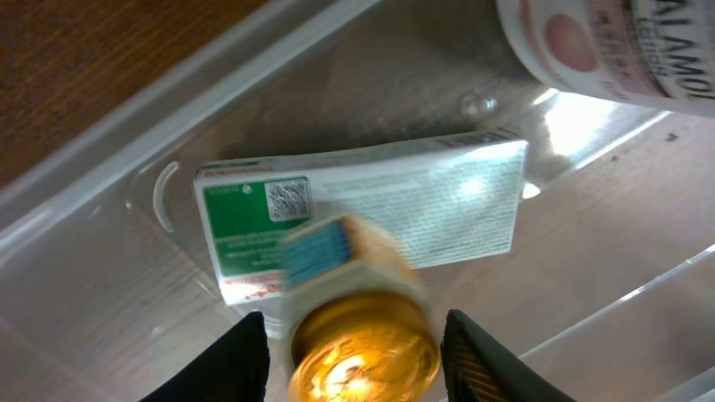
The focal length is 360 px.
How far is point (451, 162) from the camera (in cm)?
13.0
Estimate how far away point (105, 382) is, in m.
0.181
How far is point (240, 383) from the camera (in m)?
0.074
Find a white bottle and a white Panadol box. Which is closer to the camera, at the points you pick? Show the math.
White bottle: pixel (623, 50), depth ≈ 9.3 cm
White Panadol box: pixel (432, 188), depth ≈ 13.3 cm
Depths: 9.3 < 13.3
Answer: white bottle
